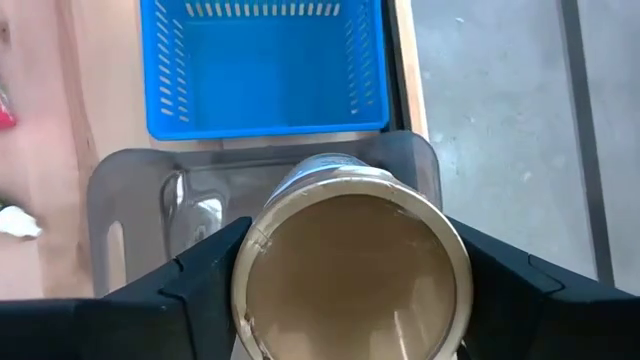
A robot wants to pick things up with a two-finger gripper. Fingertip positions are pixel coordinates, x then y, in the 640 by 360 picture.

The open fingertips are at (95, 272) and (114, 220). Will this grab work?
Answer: No

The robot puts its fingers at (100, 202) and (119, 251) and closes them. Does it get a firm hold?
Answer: No

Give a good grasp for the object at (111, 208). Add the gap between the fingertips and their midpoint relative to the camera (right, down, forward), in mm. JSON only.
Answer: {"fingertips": [[84, 216], [134, 238]], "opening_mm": 33, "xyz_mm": [-130, 31, 201]}

